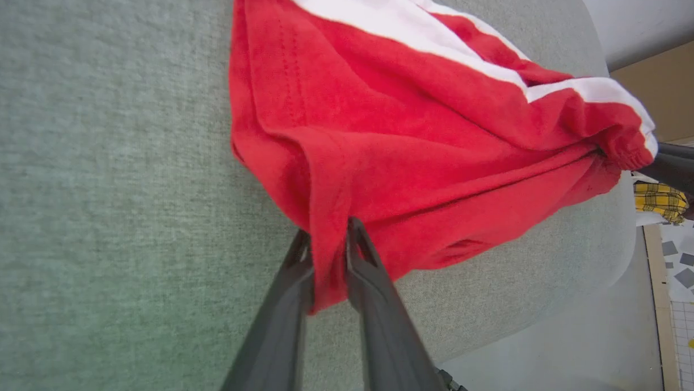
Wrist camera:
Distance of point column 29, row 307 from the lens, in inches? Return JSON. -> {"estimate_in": 3.0}
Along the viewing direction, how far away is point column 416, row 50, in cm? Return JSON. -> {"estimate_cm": 14.3}
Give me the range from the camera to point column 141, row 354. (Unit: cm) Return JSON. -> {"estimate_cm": 9.2}
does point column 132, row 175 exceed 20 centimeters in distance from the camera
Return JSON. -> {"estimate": false}
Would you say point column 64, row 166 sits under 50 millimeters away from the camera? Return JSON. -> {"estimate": false}
